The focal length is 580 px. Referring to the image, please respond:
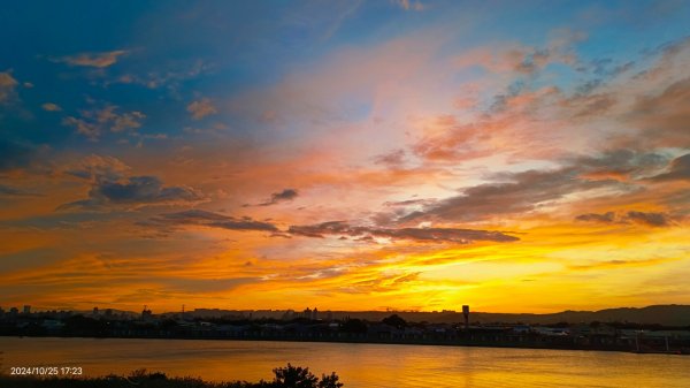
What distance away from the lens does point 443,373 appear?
65125mm

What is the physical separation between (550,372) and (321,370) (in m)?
29.5

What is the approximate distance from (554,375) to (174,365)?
146ft

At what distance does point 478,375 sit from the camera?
63344 mm

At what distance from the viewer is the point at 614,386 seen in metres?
55.8

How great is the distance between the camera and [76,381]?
31.7 m

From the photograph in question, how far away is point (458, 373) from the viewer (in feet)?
216

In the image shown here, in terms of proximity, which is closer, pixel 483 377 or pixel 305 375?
pixel 305 375

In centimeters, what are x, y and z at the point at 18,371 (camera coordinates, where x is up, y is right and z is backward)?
(-1309, -2410, -4269)

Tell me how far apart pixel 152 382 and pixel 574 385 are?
41604 millimetres

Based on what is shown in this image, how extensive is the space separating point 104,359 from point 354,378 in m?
40.1

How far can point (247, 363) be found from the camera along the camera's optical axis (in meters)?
74.1

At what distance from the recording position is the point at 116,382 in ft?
104

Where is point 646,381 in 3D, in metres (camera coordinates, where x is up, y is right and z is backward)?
(-20.08, 32.34, -61.88)

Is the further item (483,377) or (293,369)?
(483,377)

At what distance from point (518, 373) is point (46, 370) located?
1954 inches

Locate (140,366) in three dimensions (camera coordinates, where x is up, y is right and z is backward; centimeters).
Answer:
(-1911, -2262, -6400)

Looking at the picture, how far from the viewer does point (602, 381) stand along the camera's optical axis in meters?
61.0

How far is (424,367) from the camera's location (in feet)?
243

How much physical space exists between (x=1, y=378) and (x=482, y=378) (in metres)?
45.4
